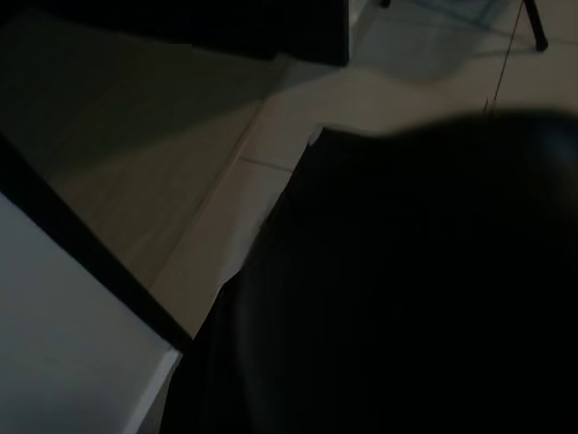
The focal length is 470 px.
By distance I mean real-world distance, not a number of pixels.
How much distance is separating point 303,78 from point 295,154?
221mm

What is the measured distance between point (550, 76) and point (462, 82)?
0.171 metres

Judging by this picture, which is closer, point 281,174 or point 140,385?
point 140,385

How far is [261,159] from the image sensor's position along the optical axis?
980 millimetres

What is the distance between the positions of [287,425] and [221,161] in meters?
0.945

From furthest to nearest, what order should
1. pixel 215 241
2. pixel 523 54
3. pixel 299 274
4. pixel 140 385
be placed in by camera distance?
pixel 523 54 → pixel 215 241 → pixel 140 385 → pixel 299 274

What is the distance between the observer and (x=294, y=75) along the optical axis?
1094mm

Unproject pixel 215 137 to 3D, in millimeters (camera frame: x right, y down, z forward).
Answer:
(-164, -174, 1029)

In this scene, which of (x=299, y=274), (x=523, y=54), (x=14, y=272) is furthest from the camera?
(x=523, y=54)

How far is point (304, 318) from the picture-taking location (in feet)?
0.282

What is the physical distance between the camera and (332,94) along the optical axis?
1.045 meters

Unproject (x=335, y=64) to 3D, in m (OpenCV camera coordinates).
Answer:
(0.105, -0.352, 1.090)

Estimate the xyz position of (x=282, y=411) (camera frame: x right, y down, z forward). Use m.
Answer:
(-0.001, 0.029, 0.072)

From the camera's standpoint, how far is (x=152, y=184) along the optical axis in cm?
97.9

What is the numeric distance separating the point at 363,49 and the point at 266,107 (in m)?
0.273

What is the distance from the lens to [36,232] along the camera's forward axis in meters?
0.396

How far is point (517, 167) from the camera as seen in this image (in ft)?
0.346

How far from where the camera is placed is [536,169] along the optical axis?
10.4cm

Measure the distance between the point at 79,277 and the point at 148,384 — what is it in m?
0.264

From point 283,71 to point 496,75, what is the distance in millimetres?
462

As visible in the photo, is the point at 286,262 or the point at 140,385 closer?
the point at 286,262

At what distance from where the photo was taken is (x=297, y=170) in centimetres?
95.1

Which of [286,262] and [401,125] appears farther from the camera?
[401,125]
